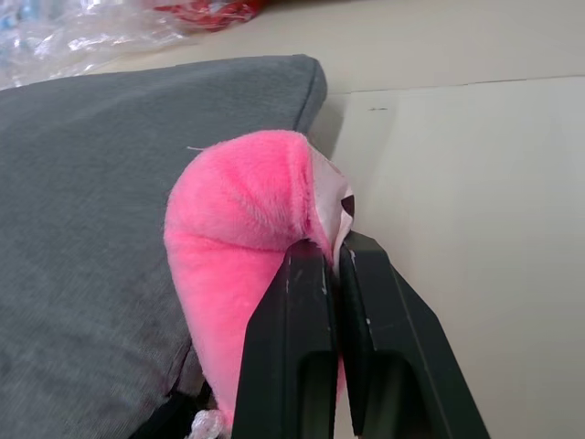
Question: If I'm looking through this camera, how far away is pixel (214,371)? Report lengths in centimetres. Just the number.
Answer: 9.7

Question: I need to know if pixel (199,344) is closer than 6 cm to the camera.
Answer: Nope

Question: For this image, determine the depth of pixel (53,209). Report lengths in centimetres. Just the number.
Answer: 15.8

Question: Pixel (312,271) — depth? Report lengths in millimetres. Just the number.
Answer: 72

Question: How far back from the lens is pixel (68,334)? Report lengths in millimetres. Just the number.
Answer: 123

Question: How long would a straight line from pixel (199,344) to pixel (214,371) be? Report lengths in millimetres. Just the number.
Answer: 9

